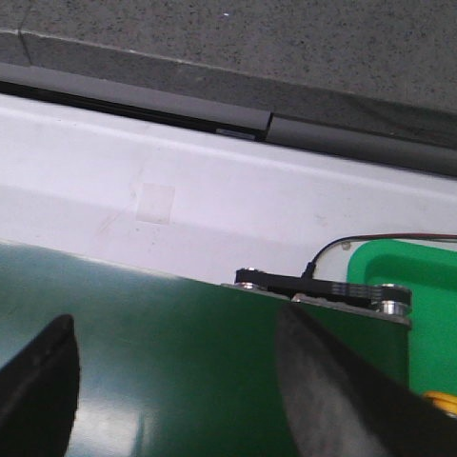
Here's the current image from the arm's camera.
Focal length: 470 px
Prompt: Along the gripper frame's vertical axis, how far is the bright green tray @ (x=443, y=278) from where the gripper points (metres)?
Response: Down 0.109 m

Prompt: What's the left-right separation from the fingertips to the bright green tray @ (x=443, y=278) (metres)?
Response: Right 0.214 m

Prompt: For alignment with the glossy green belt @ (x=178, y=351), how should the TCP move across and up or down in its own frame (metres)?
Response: Left 0.000 m, down 0.116 m

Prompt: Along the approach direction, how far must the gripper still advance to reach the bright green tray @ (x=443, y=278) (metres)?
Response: Around 0.244 m

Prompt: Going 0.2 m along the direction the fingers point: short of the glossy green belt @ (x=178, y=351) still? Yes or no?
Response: No

